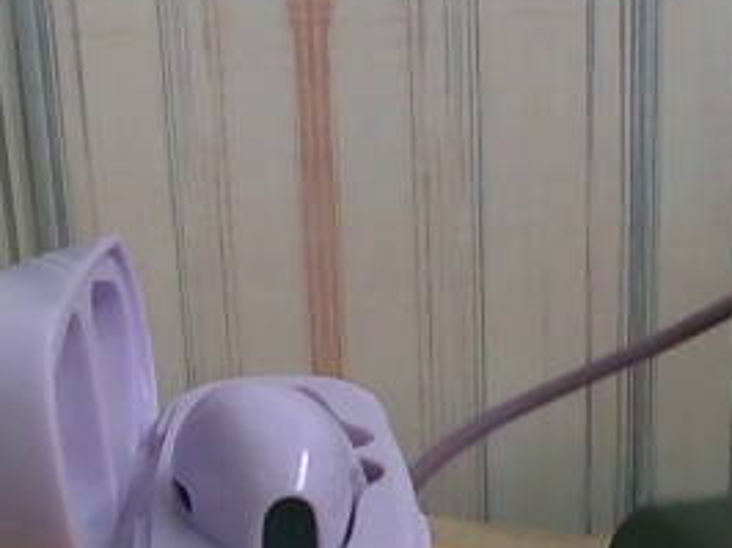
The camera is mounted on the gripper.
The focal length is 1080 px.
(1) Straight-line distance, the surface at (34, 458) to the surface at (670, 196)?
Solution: Measured in 3D, the distance from the surface at (34, 458) to the surface at (670, 196) is 69.3 centimetres.
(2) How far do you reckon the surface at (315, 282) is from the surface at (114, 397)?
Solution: The surface at (114, 397) lies at a distance from the surface at (315, 282) of about 72.7 centimetres.
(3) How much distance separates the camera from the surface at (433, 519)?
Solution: Along the camera's viewing axis, the surface at (433, 519) is 75.3 centimetres out.
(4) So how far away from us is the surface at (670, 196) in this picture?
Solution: The surface at (670, 196) is at a depth of 72.1 centimetres.
